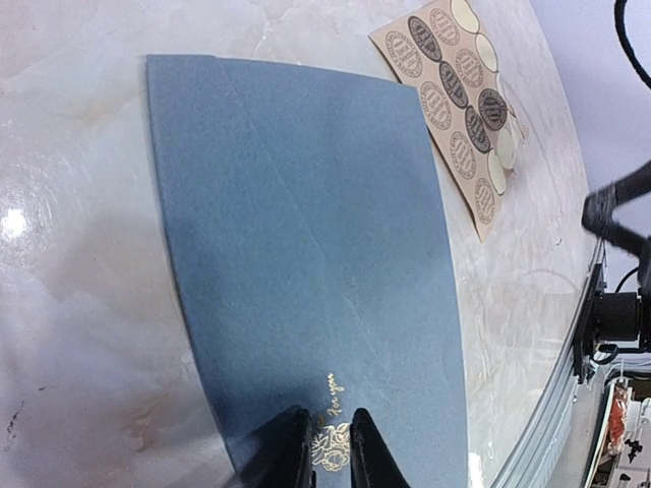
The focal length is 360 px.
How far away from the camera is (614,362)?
523 millimetres

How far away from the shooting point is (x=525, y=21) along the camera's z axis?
321mm

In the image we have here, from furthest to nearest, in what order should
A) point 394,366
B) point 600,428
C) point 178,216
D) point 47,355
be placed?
point 600,428
point 394,366
point 178,216
point 47,355

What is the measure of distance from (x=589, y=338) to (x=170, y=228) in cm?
43.0

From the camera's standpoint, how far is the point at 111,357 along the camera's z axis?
2.64 inches

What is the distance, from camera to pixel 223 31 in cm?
8.9

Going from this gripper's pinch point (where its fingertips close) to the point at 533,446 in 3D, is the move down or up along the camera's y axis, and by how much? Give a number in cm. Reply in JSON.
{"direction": "down", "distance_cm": 11.8}

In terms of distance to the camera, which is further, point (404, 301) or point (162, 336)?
point (404, 301)

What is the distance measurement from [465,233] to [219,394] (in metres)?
0.129

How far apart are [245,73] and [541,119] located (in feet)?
0.996

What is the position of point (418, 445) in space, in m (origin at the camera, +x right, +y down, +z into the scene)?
(0.039, 0.084, 0.132)

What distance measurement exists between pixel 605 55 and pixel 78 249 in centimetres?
62.3

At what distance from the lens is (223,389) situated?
3.27 inches

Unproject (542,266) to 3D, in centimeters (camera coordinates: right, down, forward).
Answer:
(16.6, 1.7, 24.1)

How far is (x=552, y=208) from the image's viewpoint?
10.71 inches

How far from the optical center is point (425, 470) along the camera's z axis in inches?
5.33

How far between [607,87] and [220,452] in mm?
613

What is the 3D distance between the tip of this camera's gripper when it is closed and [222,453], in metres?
0.032

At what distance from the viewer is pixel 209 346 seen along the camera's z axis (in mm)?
82

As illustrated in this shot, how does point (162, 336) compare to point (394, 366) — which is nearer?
point (162, 336)

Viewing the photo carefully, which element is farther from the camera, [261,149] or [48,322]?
[261,149]

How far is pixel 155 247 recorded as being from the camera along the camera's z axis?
0.076 m

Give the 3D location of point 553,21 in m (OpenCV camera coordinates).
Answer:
(0.336, -0.330, 0.385)

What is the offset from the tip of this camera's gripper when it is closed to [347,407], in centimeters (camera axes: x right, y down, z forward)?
(0.5, 0.2, 1.3)

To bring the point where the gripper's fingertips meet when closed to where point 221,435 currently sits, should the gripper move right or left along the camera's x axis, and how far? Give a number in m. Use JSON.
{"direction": "left", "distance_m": 0.028}

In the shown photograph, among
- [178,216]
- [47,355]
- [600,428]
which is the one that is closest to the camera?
[47,355]

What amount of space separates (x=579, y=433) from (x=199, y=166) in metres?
0.546
